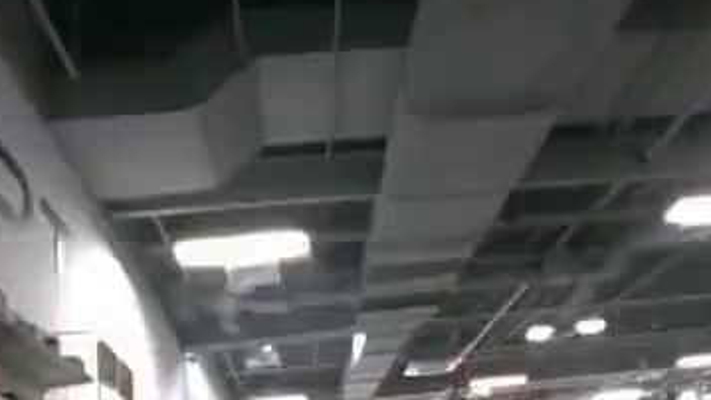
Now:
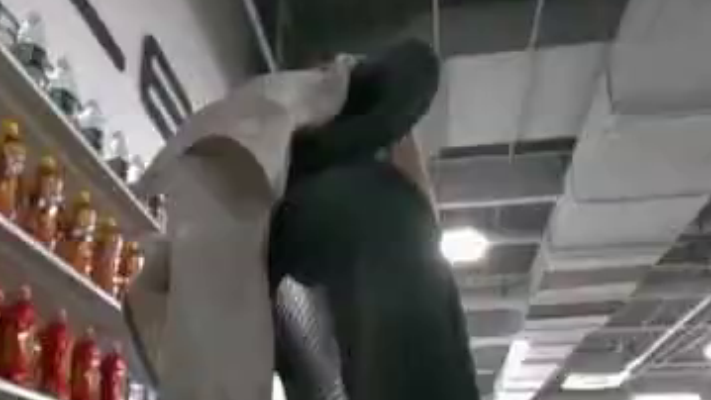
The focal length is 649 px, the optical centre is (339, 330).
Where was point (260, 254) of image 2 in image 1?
moved
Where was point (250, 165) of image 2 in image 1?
moved
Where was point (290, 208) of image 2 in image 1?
moved
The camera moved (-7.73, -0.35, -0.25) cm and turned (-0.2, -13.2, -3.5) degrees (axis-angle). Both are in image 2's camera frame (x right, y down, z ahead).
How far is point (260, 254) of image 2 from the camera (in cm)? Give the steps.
Same point in image 1: it moved, so can't triangulate
Depth by eye: about 38.7 cm
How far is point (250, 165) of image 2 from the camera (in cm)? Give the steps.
Same point in image 1: it moved, so can't triangulate
Depth by eye: about 38.5 cm
